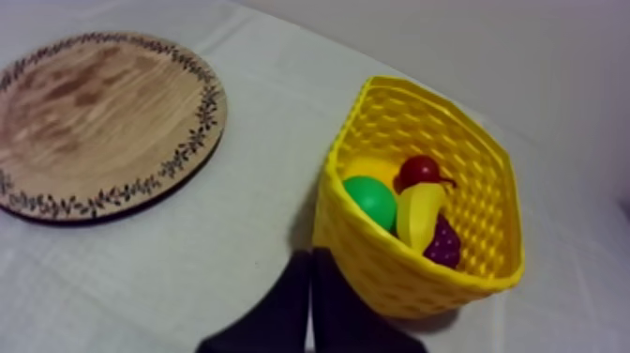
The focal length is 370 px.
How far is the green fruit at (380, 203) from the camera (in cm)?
31.4
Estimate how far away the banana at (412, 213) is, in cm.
31.6
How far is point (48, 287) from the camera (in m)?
0.20
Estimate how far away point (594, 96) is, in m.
0.54
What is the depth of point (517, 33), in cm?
52.1
